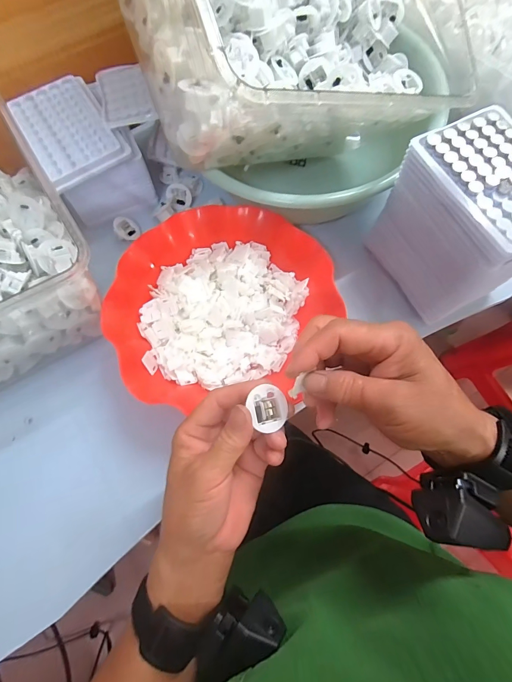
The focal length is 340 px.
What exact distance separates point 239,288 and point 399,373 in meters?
0.208

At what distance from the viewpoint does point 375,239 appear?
393 millimetres

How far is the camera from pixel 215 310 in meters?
0.369

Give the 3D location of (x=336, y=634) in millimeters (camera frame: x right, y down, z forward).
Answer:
(52, 192, 224)

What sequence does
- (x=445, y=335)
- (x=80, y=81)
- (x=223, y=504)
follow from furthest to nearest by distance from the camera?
1. (x=445, y=335)
2. (x=80, y=81)
3. (x=223, y=504)

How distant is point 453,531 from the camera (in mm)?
203

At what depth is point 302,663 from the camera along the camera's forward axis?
0.210 metres

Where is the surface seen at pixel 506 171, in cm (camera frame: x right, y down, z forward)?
(20.4, -13.8, 28.0)

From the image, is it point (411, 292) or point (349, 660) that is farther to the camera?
point (411, 292)

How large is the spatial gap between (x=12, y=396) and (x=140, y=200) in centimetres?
26.8

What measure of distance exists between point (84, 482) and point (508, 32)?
69.4cm

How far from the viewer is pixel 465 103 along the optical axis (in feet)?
1.125

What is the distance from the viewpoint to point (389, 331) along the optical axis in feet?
0.694

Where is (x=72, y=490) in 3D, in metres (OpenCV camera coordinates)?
(-0.182, 0.148, 0.340)

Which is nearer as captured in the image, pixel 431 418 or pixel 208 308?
pixel 431 418

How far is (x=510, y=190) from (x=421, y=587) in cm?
30.7

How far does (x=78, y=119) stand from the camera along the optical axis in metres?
0.378

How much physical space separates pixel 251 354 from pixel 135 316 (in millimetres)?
126

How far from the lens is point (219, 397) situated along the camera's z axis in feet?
0.820

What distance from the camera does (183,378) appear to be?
33.5 cm

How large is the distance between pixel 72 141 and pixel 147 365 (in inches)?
10.17

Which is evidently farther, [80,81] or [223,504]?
[80,81]

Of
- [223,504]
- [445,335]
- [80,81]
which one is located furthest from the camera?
[445,335]
